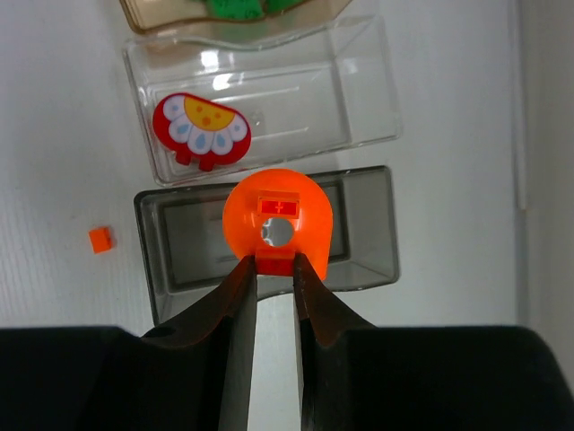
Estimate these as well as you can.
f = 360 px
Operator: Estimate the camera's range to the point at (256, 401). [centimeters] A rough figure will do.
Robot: It's 29 centimeters away.
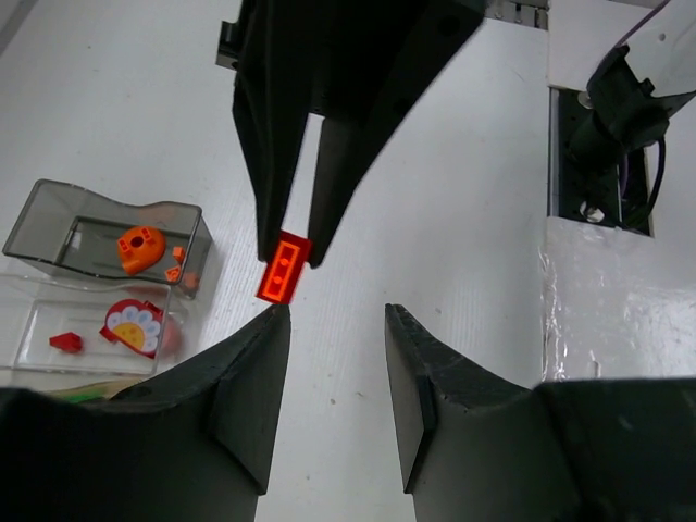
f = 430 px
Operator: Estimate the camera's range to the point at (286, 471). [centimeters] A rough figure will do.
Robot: It's 39 centimeters away.
